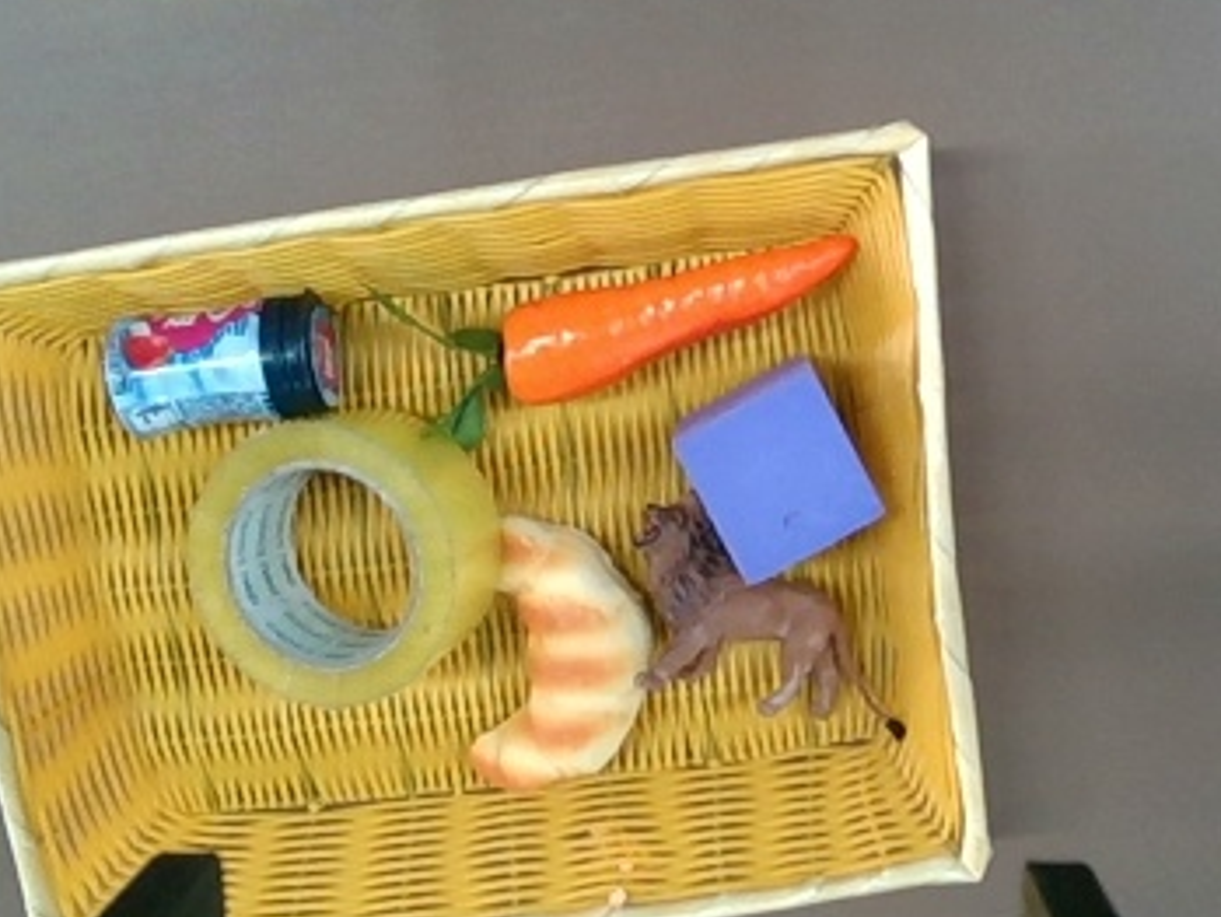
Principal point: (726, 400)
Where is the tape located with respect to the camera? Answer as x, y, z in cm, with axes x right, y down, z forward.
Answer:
(-16.9, 9.4, 52.6)
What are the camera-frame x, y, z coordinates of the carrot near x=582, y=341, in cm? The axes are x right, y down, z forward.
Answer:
(-5.4, -2.3, 51.3)
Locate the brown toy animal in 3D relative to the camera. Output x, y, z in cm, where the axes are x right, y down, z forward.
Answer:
(-0.8, 8.1, 54.0)
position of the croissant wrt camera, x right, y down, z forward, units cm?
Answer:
(-5.6, 8.4, 53.5)
